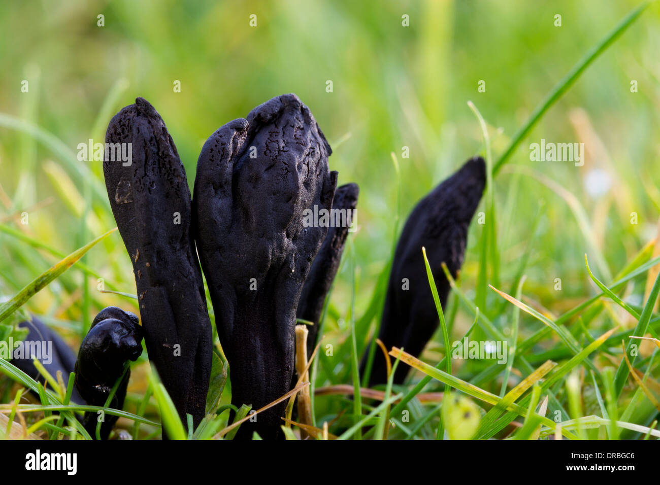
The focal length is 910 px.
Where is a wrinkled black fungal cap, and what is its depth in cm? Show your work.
Position in the image: (261, 242)
Endpoints: (248, 438), (266, 102)
Apparent span = √((266 - 248)² + (438 - 102)²) = 336 px
Physical span ≈ 5.0 cm
Depth = focal length × physical span / apparent span = 910 × 5.0 / 336 = 13.5 cm
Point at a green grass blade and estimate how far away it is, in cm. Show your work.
Position in the image: (442, 328)
Endpoints: (424, 247), (441, 438)
Apparent span = √((441 - 424)² + (438 - 247)²) = 192 px
Physical span ≈ 3.1 cm
Depth = focal length × physical span / apparent span = 910 × 3.1 / 192 = 14.7 cm
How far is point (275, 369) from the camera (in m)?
0.141
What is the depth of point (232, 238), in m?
0.134
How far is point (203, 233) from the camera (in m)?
0.133
